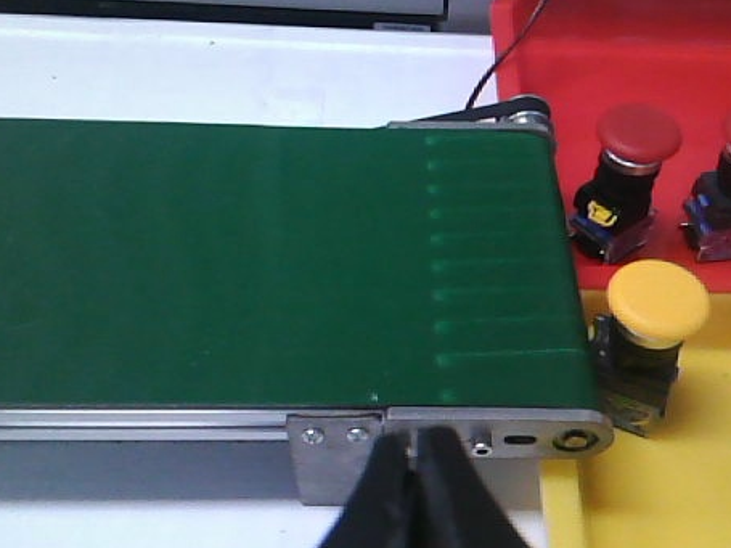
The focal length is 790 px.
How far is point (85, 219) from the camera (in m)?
0.32
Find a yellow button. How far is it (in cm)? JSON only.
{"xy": [659, 299], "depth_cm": 29.6}
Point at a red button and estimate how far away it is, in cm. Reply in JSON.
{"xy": [637, 134], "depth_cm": 35.5}
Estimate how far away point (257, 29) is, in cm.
53.7
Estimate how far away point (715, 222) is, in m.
0.39
